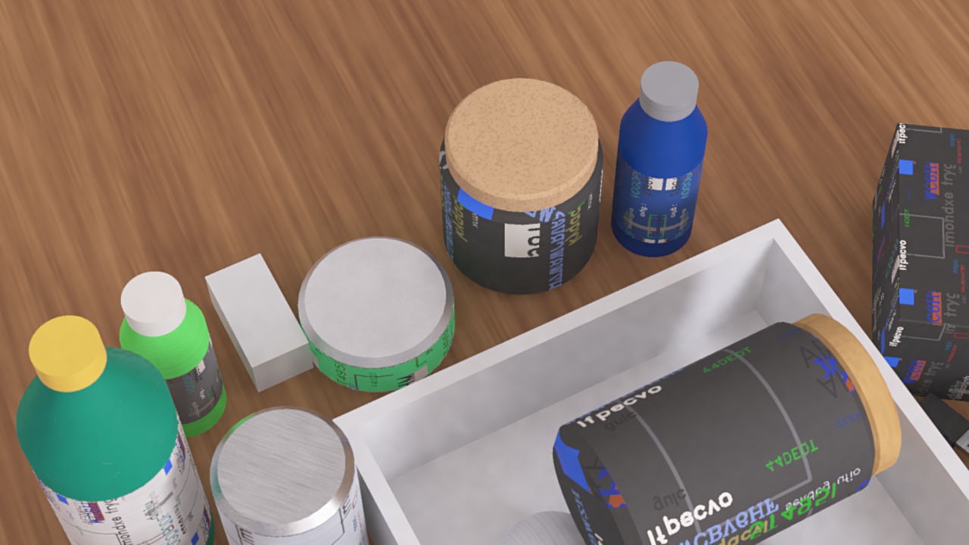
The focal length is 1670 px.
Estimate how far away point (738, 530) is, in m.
0.750
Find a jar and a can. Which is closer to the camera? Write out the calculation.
Jar: at (732, 442), depth ~ 74.3 cm
Can: at (377, 313), depth ~ 90.2 cm
Comparison: 74.3 < 90.2
Closer to the camera: jar
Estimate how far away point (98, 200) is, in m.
0.988
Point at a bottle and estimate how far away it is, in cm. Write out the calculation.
Location: (659, 163)
Edges: (617, 152), (701, 165)
Size in the image = sqrt((701 - 617)**2 + (165 - 152)**2) = 85 px
True size ~ 4.6 cm
Depth = focal length * true size / size in the image = 1670 * 4.6 / 85 = 90.4 cm
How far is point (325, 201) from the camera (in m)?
0.986
